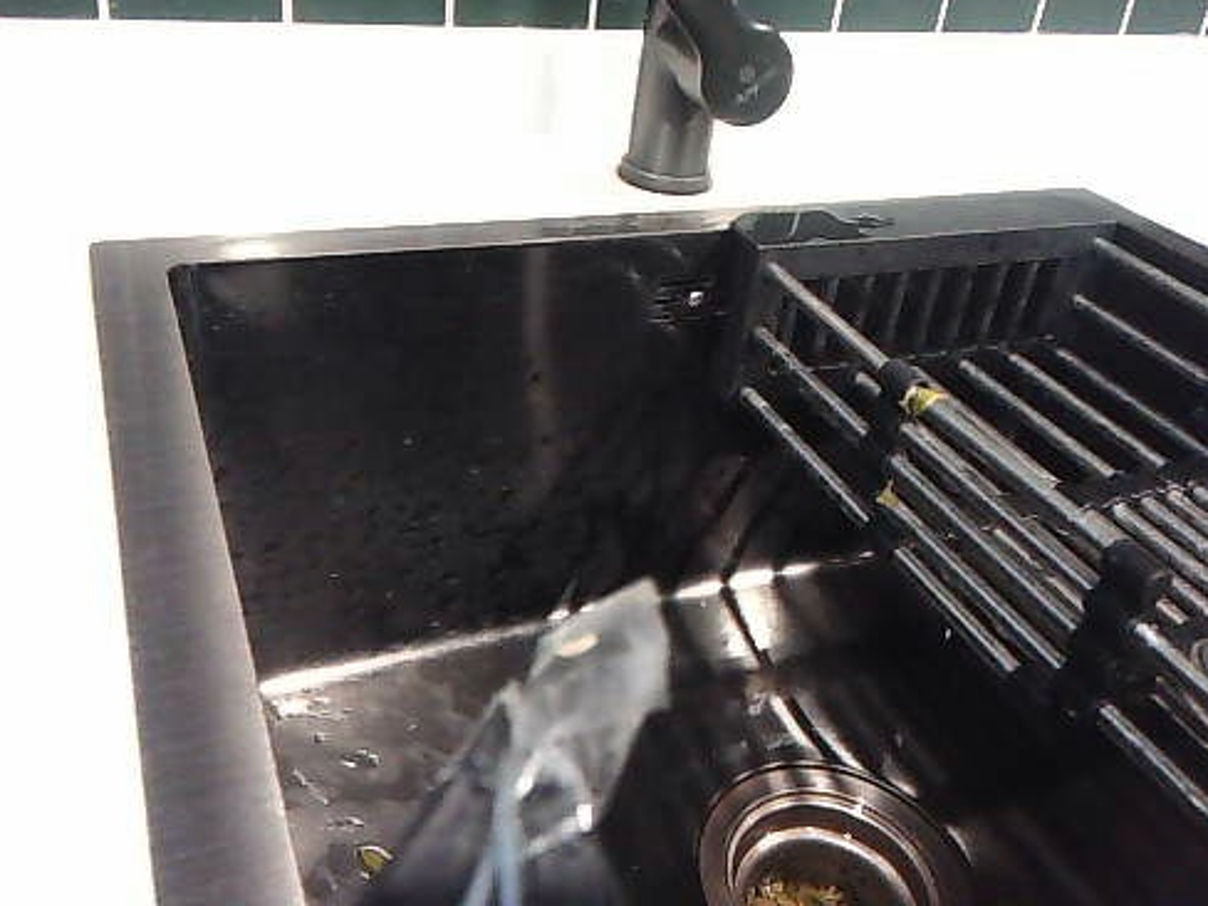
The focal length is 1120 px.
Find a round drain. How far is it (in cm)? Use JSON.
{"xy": [830, 847], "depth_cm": 46.6}
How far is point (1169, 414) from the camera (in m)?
0.530
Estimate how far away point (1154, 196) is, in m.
0.633
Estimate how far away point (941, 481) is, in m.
0.398
